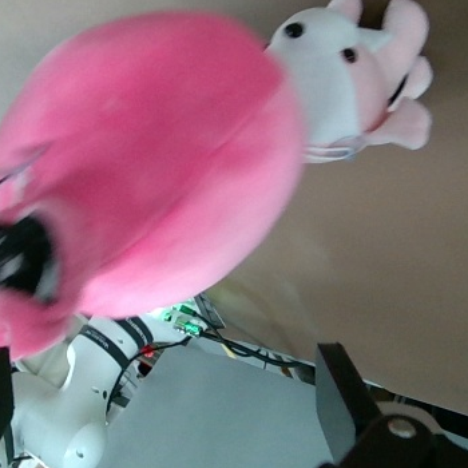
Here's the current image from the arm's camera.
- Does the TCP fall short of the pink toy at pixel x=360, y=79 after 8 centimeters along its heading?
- yes
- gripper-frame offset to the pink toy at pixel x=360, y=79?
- right by 12.4 centimeters, up by 9.6 centimeters, forward by 20.2 centimeters
